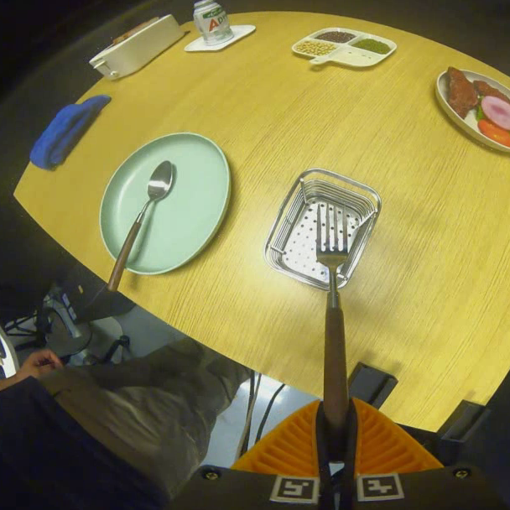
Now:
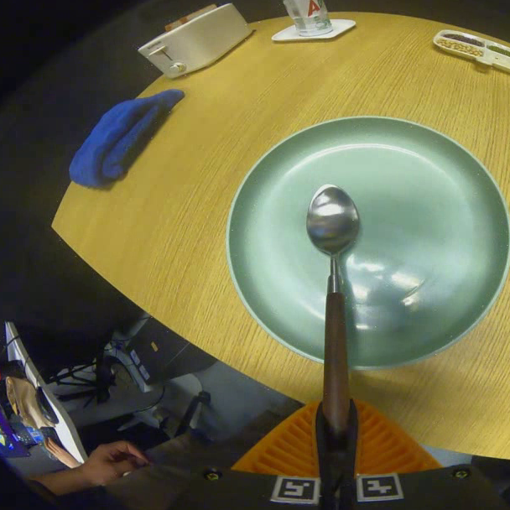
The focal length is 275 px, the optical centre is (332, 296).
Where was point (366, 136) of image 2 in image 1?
[179, 143]
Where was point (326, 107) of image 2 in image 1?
[174, 119]
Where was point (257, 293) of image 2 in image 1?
[111, 236]
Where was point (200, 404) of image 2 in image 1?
[120, 347]
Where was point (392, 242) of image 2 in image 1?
[173, 208]
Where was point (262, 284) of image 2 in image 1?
[114, 232]
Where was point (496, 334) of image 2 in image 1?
[223, 262]
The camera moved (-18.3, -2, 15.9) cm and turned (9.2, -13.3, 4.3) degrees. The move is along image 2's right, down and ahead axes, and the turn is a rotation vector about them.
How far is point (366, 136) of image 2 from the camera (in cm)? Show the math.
Same point in image 1: (179, 143)
Lens distortion: too large to triangulate
Estimated depth ≈ 19.9 cm
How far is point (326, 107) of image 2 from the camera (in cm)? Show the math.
Same point in image 1: (174, 119)
Lens distortion: too large to triangulate
Estimated depth ≈ 22.4 cm
